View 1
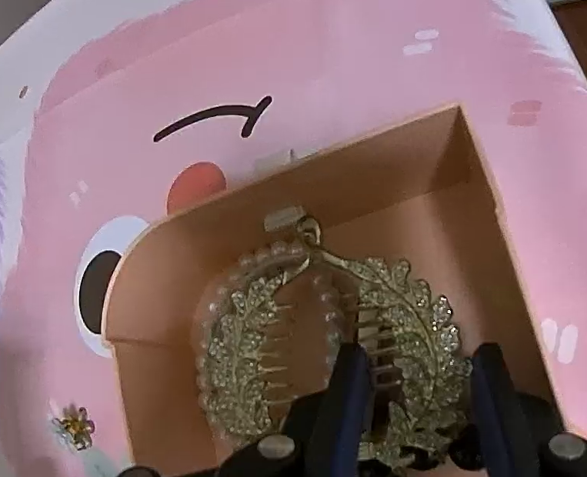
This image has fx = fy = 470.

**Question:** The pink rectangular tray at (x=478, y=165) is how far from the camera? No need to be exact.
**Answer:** Roughly 5 inches.

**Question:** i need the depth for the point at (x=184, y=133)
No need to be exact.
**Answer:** Roughly 9 inches.

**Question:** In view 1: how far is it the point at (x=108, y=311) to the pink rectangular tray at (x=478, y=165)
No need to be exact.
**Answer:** Roughly 5 inches.

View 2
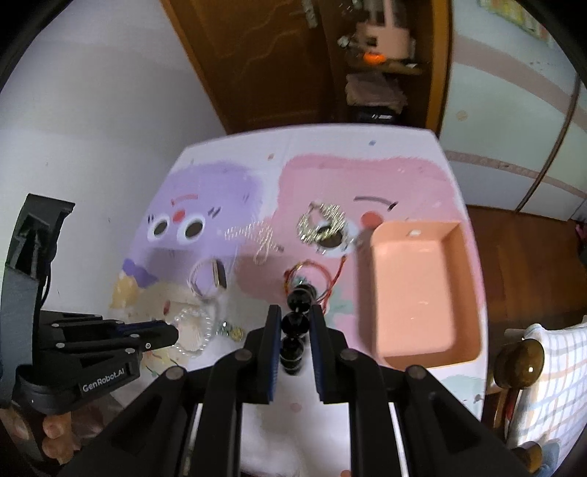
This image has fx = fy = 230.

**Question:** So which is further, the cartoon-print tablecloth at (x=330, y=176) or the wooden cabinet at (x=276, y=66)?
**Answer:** The wooden cabinet.

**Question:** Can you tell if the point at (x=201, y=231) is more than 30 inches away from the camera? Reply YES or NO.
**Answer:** NO.

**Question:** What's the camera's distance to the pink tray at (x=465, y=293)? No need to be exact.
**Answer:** Roughly 9 inches.

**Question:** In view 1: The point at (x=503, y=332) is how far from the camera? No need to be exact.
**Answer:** Roughly 5 inches.

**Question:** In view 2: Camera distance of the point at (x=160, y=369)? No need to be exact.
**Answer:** Roughly 11 inches.

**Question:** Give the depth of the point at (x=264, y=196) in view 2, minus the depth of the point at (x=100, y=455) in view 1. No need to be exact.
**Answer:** 7 inches.

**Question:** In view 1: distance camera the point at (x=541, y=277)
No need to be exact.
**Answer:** Roughly 5 inches.

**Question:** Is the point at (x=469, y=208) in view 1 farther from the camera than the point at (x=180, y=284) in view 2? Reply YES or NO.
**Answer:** NO.

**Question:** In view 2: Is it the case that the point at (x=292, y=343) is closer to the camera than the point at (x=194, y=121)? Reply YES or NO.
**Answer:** YES.

